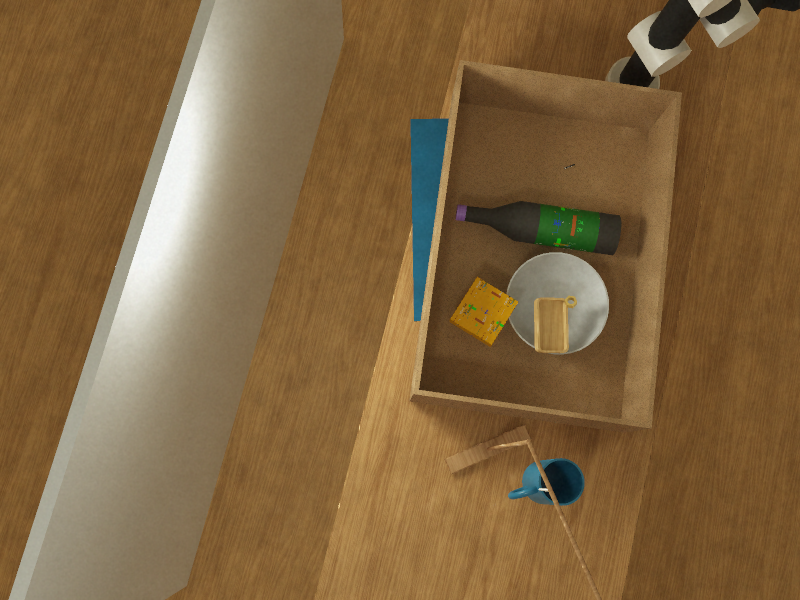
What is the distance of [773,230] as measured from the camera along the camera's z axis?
104.12 inches

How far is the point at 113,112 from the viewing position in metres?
2.649

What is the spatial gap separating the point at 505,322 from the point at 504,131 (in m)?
0.397

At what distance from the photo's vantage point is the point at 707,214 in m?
2.647

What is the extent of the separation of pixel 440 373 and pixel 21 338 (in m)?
1.391

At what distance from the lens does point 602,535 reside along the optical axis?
1653 millimetres

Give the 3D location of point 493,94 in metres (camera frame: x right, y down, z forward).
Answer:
(0.177, -0.389, 1.734)

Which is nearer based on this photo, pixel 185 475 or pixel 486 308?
pixel 486 308

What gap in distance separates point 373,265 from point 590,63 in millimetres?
969

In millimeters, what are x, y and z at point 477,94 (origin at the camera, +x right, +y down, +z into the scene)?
(148, -392, 1744)

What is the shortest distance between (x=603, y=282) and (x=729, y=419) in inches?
42.55

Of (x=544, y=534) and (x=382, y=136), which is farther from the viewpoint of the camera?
(x=382, y=136)

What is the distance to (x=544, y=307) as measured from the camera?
1.650 meters

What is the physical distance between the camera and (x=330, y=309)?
256.3 cm

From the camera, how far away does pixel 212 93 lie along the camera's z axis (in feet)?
4.810

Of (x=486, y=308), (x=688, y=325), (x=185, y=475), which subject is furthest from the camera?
(x=688, y=325)

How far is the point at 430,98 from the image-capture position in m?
2.686
